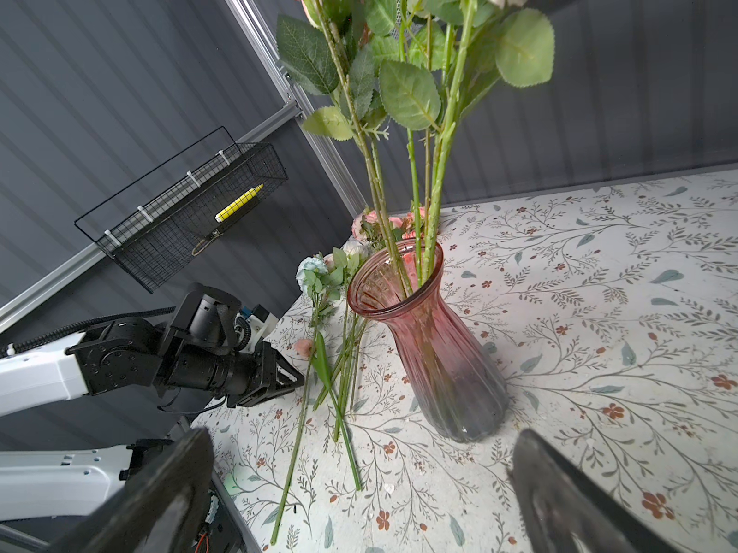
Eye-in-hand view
What is the distance between the camera and the surface at (300, 102) in cm?
=> approx. 86.2 centimetres
Tell me the distance from the camera to the surface at (228, 218). (Unit: cm)
=> approx. 63.0 centimetres
Depth reading at the surface at (528, 424) in cm?
=> approx. 34.7 centimetres
Which lies at a shorter distance from the camera: the surface at (50, 181) or the surface at (79, 387)?
=> the surface at (79, 387)
Given 40 centimetres, is the surface at (217, 447) nearer the camera than that?
=> no
Give the depth of the surface at (620, 202) relative to the camera. (Unit: cm)
=> approx. 50.2 centimetres
what is distance between the surface at (50, 181) and the surface at (300, 102)
(Unit: cm)
=> approx. 58.0 centimetres
